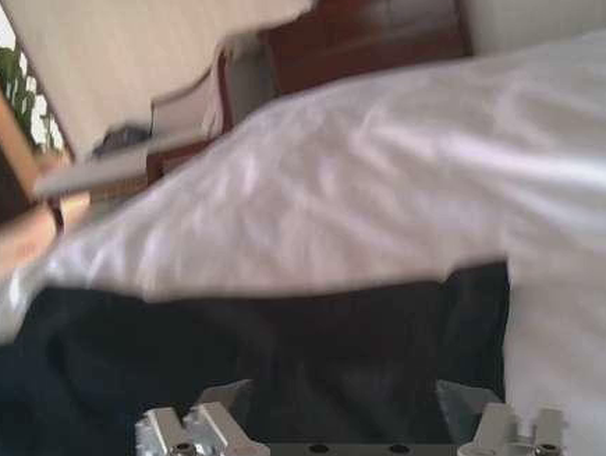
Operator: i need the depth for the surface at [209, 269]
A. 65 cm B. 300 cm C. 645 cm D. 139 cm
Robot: A
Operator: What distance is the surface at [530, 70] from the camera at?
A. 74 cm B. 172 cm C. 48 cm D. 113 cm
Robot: D
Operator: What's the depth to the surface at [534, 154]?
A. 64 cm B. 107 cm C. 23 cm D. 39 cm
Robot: A
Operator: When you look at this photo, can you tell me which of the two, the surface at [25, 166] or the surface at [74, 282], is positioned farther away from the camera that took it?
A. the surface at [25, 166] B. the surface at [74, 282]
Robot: A
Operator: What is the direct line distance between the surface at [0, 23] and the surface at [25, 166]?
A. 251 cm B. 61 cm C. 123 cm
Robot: C
